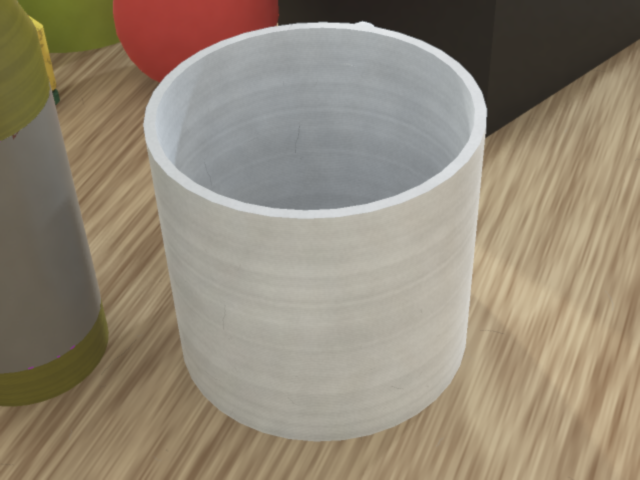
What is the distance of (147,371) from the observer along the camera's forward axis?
0.316 m

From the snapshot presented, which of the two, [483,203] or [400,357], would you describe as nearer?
[400,357]

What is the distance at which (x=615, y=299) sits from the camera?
333 mm

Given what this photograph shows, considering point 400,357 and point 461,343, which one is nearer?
point 400,357

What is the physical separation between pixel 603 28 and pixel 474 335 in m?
0.169

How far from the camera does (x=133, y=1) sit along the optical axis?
0.395 metres

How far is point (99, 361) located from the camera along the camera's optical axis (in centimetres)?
31.9

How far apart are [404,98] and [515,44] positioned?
9.2cm

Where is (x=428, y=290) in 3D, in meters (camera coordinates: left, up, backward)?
(-0.028, -0.013, -0.268)

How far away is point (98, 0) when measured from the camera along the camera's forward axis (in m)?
0.447

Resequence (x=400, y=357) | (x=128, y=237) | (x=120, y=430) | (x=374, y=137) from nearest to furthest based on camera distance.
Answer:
1. (x=400, y=357)
2. (x=120, y=430)
3. (x=374, y=137)
4. (x=128, y=237)

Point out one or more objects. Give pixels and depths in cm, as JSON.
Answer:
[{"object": "mug", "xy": [327, 279], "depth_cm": 25.2}]

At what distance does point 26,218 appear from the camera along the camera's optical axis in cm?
26.8

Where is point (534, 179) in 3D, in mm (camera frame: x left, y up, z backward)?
(-79, 22, -381)

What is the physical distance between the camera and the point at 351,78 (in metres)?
0.314

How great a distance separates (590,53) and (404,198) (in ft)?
0.706

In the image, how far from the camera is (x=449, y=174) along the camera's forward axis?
249 mm

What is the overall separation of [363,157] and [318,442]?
0.308ft
